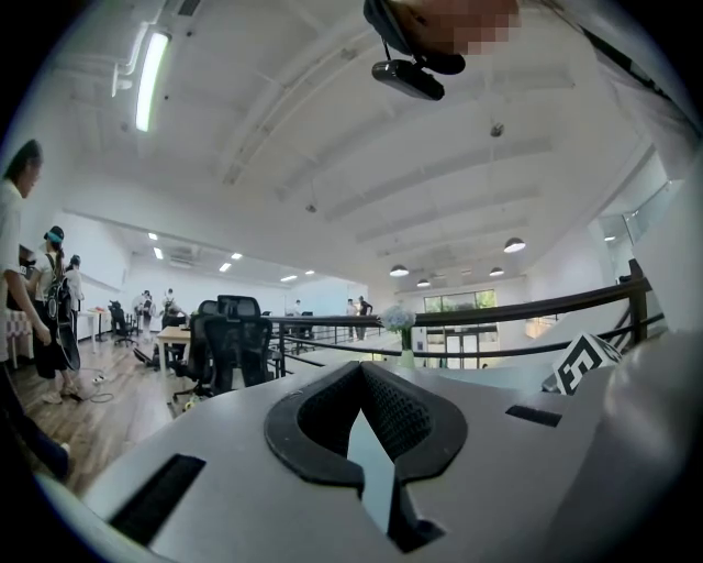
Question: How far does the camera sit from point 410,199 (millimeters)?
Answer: Around 2354 millimeters.

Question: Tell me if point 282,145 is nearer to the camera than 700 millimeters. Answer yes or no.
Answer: No.

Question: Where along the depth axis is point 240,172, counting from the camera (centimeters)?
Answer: Around 163.8 centimeters.

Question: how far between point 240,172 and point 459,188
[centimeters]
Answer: Around 304.0 centimeters.

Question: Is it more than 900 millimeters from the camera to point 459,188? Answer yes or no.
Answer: Yes.

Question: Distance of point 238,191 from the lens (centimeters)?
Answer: Around 191.4 centimeters.

